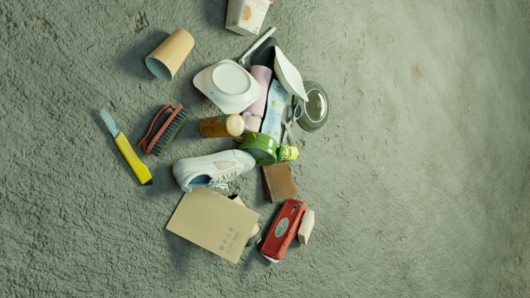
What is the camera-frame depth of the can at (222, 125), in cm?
100.2
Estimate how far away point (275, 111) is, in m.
1.140
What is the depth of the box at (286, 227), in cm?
119.5
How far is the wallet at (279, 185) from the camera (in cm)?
118.7
